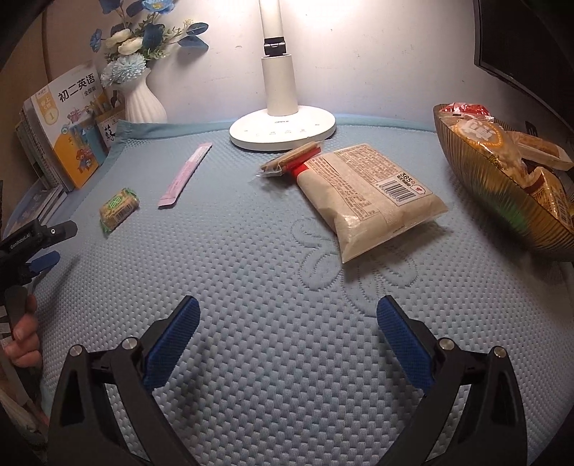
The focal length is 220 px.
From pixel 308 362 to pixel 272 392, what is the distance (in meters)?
0.03

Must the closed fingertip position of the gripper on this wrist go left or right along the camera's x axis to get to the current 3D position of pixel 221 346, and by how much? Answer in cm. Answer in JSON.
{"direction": "left", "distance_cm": 4.1}

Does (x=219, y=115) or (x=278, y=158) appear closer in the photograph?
(x=278, y=158)

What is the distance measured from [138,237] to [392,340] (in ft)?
0.75

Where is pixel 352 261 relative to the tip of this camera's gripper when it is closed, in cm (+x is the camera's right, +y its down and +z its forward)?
(4.4, -1.9, 2.0)

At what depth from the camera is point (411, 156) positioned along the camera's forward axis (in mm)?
234

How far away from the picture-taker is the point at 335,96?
342 millimetres

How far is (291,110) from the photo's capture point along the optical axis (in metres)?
0.31

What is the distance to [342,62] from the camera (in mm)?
290

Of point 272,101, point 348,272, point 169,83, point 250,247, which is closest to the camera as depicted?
point 348,272

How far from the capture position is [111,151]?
13.02 inches

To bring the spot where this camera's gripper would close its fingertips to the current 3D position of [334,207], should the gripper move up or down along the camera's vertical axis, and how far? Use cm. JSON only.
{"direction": "up", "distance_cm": 5.7}

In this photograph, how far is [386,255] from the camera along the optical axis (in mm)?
150

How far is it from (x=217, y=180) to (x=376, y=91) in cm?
32.5

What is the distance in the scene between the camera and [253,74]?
32.8 centimetres

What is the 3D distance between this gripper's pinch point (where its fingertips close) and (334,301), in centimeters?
2.9

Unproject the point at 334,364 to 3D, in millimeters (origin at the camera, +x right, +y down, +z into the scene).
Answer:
(26, 71, 106)

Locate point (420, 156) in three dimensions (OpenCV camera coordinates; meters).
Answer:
(0.171, -0.102, 0.234)

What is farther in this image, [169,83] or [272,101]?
[169,83]

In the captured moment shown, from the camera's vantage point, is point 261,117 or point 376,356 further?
point 261,117

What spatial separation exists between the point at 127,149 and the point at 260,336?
448 millimetres

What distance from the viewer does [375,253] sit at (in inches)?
5.98

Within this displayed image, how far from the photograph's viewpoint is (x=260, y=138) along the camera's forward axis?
0.850 ft

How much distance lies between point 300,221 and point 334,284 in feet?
0.21

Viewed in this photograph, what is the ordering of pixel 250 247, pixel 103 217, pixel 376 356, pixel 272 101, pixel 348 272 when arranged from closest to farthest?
pixel 376 356
pixel 348 272
pixel 250 247
pixel 103 217
pixel 272 101

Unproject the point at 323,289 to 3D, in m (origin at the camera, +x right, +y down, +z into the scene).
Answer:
(0.023, 0.034, 0.138)

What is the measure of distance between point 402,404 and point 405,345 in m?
0.05
